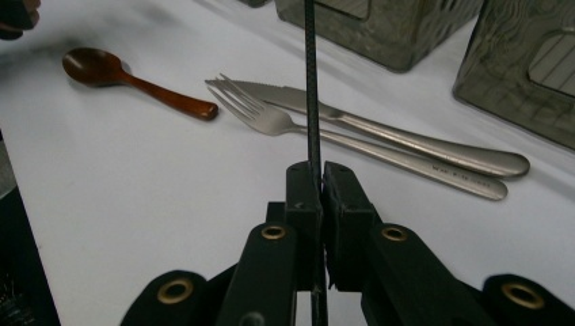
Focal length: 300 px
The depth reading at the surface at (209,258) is 161 mm.
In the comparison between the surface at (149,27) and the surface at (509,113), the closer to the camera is the surface at (509,113).
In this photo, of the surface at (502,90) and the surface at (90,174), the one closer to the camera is the surface at (502,90).
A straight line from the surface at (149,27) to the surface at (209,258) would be 284 mm long.
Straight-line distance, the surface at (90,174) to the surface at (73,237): 48 mm.
